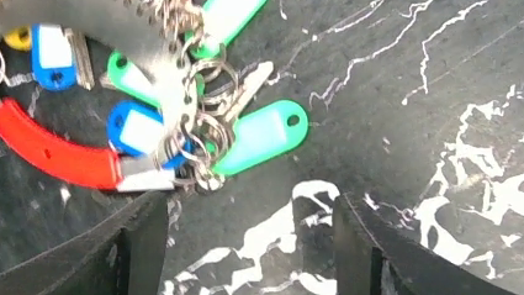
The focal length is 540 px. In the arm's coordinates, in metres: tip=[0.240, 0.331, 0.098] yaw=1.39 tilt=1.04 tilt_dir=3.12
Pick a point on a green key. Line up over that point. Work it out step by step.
Green key: pixel (271, 128)
Going straight down, the gripper lands at: (304, 209)
Gap right in the picture ≈ -0.012 m
Gap up in the picture ≈ 0.034 m
Picture right, in the arm's axes = (cos(yaw), sin(yaw)) = (cos(1.39), sin(1.39)) = (0.180, 0.984)
Picture up, in the arm's axes = (-sin(yaw), cos(yaw)) = (-0.984, 0.180)
Move = gap right · picture right + gap up · picture up = -0.012 · (0.180, 0.984) + 0.034 · (-0.984, 0.180) = (-0.036, -0.006) m
Target = tip + move = (0.240, 0.331) + (-0.036, -0.006) = (0.204, 0.325) m
Distance to move = √((-0.036)² + (-0.006)²) = 0.036 m
Lined up before the move (within 0.02 m)? 0.036 ≥ 0.02, so no
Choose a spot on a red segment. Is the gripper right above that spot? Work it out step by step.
Red segment: pixel (86, 166)
Going straight down, the gripper lands at: (304, 209)
Gap right in the picture ≈ -0.100 m
Gap up in the picture ≈ 0.021 m
Picture right, in the arm's axes = (cos(yaw), sin(yaw)) = (cos(1.39), sin(1.39)) = (0.180, 0.984)
Picture up, in the arm's axes = (-sin(yaw), cos(yaw)) = (-0.984, 0.180)
Move = gap right · picture right + gap up · picture up = -0.100 · (0.180, 0.984) + 0.021 · (-0.984, 0.180) = (-0.039, -0.095) m
Target = tip + move = (0.240, 0.331) + (-0.039, -0.095) = (0.201, 0.236) m
Distance to move = √((-0.039)² + (-0.095)²) = 0.103 m
Lined up (within 0.02 m)? 0.103 ≥ 0.02, so no
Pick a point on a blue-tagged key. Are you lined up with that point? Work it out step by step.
Blue-tagged key: pixel (49, 45)
Going straight down, the gripper lands at: (304, 209)
Gap right in the picture ≈ -0.123 m
Gap up in the picture ≈ 0.081 m
Picture right, in the arm's axes = (cos(yaw), sin(yaw)) = (cos(1.39), sin(1.39)) = (0.180, 0.984)
Picture up, in the arm's axes = (-sin(yaw), cos(yaw)) = (-0.984, 0.180)
Move = gap right · picture right + gap up · picture up = -0.123 · (0.180, 0.984) + 0.081 · (-0.984, 0.180) = (-0.102, -0.106) m
Target = tip + move = (0.240, 0.331) + (-0.102, -0.106) = (0.138, 0.225) m
Distance to move = √((-0.102)² + (-0.106)²) = 0.147 m
Lined up (within 0.02 m)? 0.147 ≥ 0.02, so no
